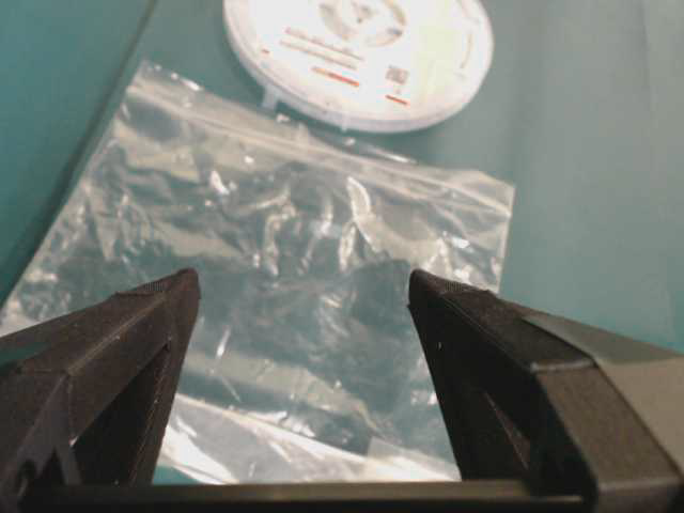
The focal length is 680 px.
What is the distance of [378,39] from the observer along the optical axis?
0.448m

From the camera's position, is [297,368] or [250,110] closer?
[297,368]

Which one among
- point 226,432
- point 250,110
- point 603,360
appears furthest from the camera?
point 250,110

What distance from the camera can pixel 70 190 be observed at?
353 mm

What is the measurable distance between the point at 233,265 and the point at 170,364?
8.38 inches

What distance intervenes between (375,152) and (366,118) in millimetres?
23

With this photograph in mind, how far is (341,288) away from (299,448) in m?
0.086

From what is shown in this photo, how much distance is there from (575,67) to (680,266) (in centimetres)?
16.3

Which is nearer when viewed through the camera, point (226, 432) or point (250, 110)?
point (226, 432)

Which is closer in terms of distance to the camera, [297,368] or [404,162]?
[297,368]

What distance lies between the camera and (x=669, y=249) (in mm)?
413

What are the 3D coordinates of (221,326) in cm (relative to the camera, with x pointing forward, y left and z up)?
(33.0, 5.2, -3.6)

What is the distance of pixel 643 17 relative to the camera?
1.742ft

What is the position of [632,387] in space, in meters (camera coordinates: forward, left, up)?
(0.080, -0.036, -0.016)

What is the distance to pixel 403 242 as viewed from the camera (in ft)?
1.227

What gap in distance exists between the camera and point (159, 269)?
0.339 meters

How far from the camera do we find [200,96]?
1.315ft

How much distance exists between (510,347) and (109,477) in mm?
72

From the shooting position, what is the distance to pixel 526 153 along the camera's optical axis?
0.431m

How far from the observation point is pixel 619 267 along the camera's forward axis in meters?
0.398

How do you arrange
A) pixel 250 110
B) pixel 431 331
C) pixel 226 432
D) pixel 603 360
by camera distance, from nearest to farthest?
1. pixel 603 360
2. pixel 431 331
3. pixel 226 432
4. pixel 250 110

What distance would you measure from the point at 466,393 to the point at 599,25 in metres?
0.468

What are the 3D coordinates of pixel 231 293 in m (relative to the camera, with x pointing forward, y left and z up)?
(0.339, 0.049, -0.020)
